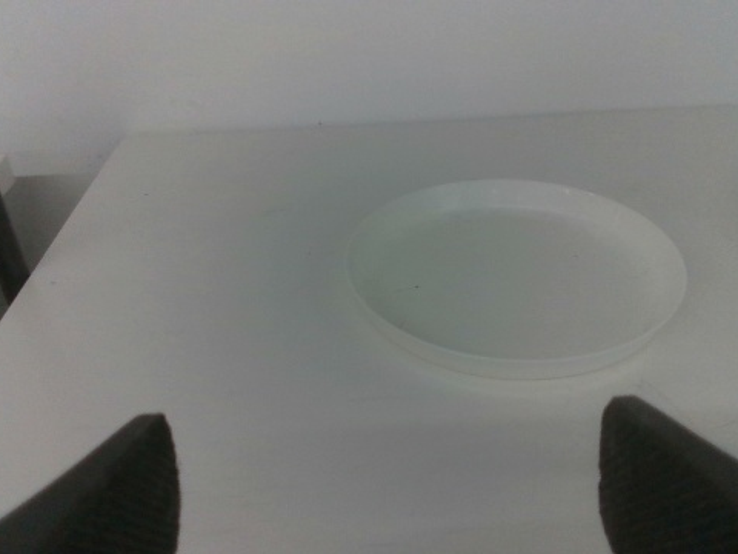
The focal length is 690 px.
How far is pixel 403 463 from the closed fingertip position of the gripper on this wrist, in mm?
182

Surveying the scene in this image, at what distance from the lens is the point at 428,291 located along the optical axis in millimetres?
397

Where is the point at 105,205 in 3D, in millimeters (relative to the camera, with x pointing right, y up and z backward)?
(-195, 53, -519)

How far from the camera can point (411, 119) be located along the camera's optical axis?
0.63 m

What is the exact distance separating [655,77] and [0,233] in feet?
1.74

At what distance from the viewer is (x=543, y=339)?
0.36 m

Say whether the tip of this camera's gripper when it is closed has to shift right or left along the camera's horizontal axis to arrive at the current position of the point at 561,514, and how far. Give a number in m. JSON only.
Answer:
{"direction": "right", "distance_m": 0.069}

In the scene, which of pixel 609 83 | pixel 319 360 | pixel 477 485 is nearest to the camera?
pixel 477 485

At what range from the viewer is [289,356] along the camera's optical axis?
0.36 metres

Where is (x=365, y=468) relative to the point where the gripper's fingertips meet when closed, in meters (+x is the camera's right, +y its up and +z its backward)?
(-0.007, -0.052, -0.174)

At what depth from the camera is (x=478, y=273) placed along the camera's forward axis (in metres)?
0.41

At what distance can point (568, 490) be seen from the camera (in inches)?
10.93

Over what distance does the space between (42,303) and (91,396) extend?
98mm

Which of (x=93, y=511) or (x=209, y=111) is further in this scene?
(x=209, y=111)

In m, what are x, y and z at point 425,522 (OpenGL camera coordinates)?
(0.022, -0.095, -0.269)

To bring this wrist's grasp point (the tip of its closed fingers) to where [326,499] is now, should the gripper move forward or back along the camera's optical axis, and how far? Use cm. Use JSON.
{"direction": "forward", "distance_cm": 16.2}

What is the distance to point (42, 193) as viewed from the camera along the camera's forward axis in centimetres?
66.3

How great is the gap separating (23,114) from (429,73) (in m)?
0.36

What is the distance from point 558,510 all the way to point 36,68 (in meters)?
0.55

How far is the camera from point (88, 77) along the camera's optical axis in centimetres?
60.2

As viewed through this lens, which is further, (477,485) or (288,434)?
(288,434)

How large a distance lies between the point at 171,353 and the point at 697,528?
0.32 m

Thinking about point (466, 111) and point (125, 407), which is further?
point (466, 111)

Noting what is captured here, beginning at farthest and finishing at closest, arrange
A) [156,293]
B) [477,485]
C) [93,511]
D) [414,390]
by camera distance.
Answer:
1. [156,293]
2. [414,390]
3. [477,485]
4. [93,511]

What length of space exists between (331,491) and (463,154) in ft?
1.15

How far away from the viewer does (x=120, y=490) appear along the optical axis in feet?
0.31

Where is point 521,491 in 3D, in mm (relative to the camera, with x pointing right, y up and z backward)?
(61, -86, -278)
